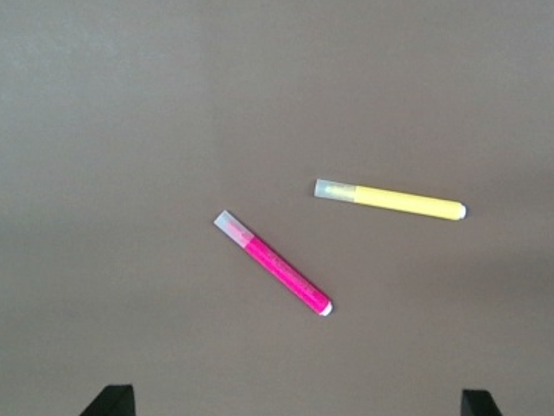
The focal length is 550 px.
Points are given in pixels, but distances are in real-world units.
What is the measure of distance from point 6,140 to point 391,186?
1.135ft

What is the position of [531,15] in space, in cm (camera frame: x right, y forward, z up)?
(20.9, 43.0, 15.9)

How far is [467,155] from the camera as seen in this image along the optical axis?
0.463 metres

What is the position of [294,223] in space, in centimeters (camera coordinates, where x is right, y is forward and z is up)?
(1.7, 49.9, -1.4)

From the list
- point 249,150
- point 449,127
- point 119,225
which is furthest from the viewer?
point 119,225

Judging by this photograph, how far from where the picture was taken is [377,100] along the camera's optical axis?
1.524 ft

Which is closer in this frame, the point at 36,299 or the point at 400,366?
the point at 400,366

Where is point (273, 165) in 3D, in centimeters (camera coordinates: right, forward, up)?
(-0.2, 49.0, 3.8)

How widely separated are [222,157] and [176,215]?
0.068 metres

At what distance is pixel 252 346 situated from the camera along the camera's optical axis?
1.744 ft

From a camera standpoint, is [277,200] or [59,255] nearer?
[277,200]

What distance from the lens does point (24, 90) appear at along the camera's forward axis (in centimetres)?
50.7

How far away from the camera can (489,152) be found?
46.0 centimetres

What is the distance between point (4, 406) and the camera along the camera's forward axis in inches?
22.93

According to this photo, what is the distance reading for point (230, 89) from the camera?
1.577ft

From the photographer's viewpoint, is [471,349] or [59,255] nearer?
[471,349]

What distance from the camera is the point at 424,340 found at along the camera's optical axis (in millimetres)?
506

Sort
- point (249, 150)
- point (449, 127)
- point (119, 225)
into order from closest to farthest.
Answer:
point (449, 127) < point (249, 150) < point (119, 225)

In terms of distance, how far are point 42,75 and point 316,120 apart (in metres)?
0.242

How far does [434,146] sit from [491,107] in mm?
58

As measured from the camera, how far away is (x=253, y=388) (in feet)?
1.775

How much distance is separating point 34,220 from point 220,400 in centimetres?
24.3

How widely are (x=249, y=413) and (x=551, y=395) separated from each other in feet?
0.958
